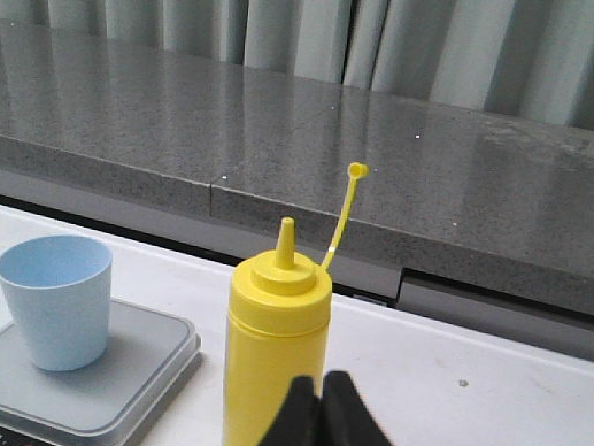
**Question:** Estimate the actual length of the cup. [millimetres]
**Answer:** ~100 mm.

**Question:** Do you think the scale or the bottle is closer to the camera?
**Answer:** The bottle.

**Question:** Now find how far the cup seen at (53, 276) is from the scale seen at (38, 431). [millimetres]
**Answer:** ~112 mm.

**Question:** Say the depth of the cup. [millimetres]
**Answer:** ~428 mm.

